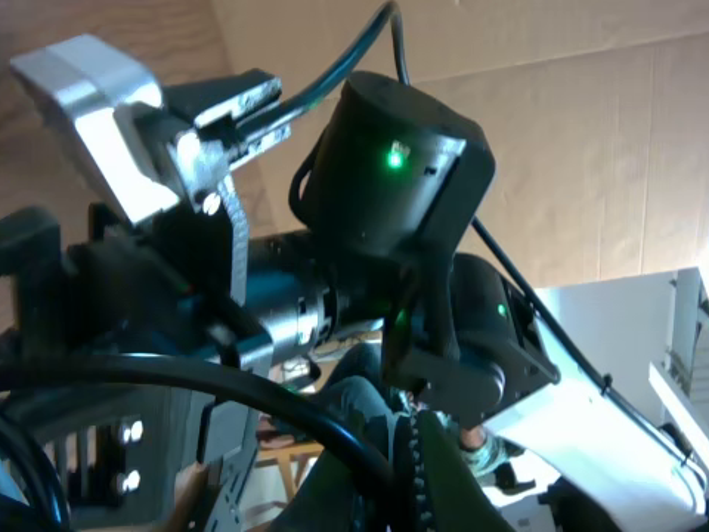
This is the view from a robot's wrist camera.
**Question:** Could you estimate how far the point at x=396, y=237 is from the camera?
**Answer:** The camera is 19.9 cm from the point at x=396, y=237.

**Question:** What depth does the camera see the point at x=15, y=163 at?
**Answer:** Around 36.8 cm.

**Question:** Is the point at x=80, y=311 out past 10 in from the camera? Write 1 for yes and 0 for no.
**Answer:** 0

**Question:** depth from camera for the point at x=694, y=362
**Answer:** 322.9 cm or so.

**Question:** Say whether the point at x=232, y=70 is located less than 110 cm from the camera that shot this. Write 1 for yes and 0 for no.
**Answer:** 1

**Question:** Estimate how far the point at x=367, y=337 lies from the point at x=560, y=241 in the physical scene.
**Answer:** About 73.4 cm, straight-line.

